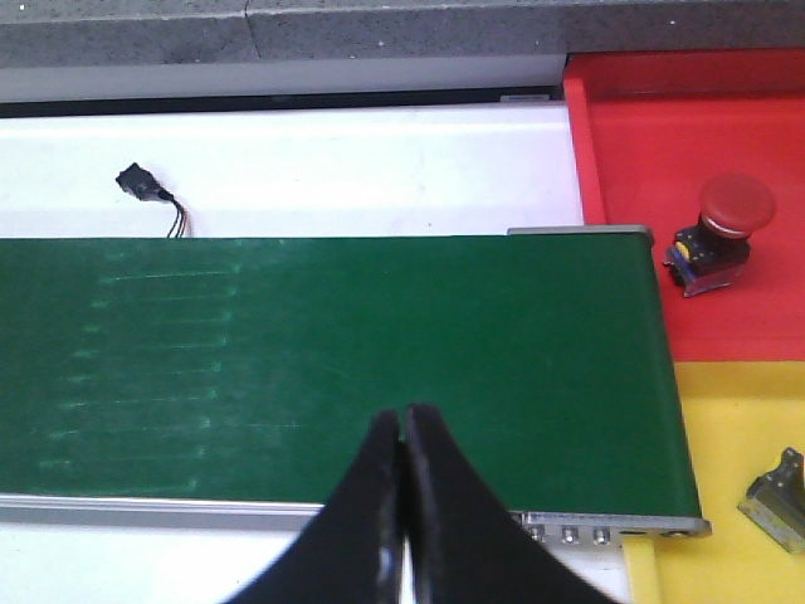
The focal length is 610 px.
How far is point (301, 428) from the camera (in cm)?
29.4
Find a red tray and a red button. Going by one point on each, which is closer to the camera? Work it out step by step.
Red tray: pixel (663, 122), depth ≈ 45.4 cm
Red button: pixel (738, 206), depth ≈ 32.6 cm
Depths: 32.6 < 45.4
Closer to the camera: red button
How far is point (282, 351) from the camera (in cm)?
31.5
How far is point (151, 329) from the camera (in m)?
0.33
